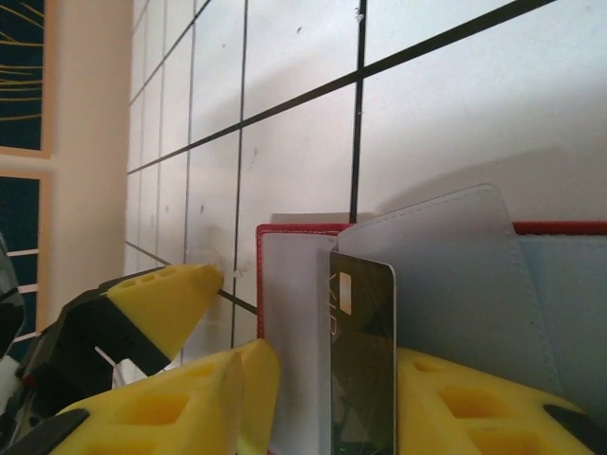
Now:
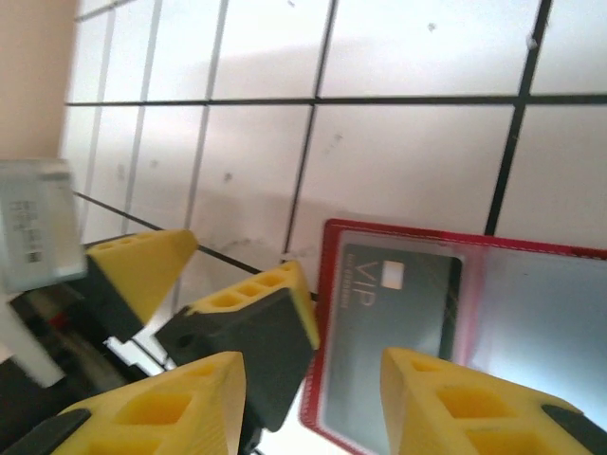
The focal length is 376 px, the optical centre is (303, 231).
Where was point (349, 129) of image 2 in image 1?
[261, 143]
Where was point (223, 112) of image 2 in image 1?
[196, 152]
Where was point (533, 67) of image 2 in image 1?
[363, 40]
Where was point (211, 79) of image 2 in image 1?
[189, 127]
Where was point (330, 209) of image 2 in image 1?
[257, 219]
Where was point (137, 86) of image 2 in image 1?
[157, 146]
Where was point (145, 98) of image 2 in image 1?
[160, 154]
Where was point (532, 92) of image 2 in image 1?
[366, 64]
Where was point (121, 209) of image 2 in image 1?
[153, 254]
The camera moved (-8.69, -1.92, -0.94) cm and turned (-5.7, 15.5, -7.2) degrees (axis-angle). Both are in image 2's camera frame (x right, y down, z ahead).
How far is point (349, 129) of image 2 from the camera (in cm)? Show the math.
In image 1: (261, 143)
Lens distortion: small
Corrected for the turn = (261, 143) rotated by (5.7, -15.5, 7.2) degrees = (165, 83)
Disparity in x = 165 − 349 = -184 px
Pixels from centre = 165 − 303 = -138 px
Depth = (focal length × move right − pixels from centre × move ahead) ÷ disparity = (376 × (-8.69) − (-138) × (-0.94)) ÷ (-184) = (-3267.44 − 129.72) ÷ (-184) = -3397.16 ÷ (-184) = 18.5 cm
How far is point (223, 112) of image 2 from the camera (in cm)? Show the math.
In image 1: (196, 152)
Lens distortion: small
Corrected for the turn = (196, 152) rotated by (5.7, -15.5, 7.2) degrees = (84, 77)
Disparity in x = 84 − 223 = -139 px
Pixels from centre = 84 − 303 = -219 px
Depth = (focal length × move right − pixels from centre × move ahead) ÷ disparity = (376 × (-8.69) − (-219) × (-0.94)) ÷ (-139) = (-3267.44 − 205.86) ÷ (-139) = -3473.3 ÷ (-139) = 25.0 cm
